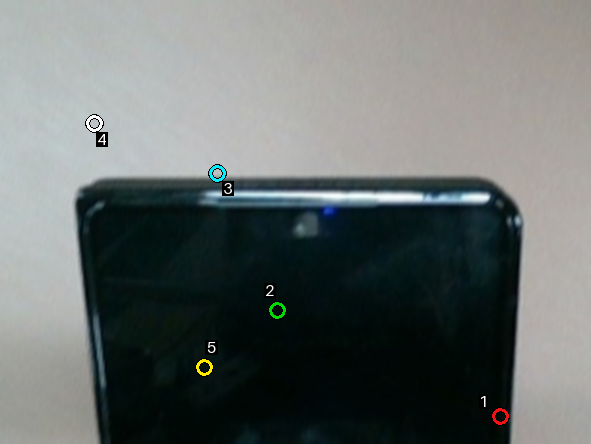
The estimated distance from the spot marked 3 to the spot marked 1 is 0.178m.
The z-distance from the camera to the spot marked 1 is 0.120m.
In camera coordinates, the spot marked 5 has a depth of 0.122m.
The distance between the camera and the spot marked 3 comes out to 0.279m.
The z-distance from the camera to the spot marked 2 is 0.119m.
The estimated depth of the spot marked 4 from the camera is 0.273m.
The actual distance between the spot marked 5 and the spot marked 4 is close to 0.171m.
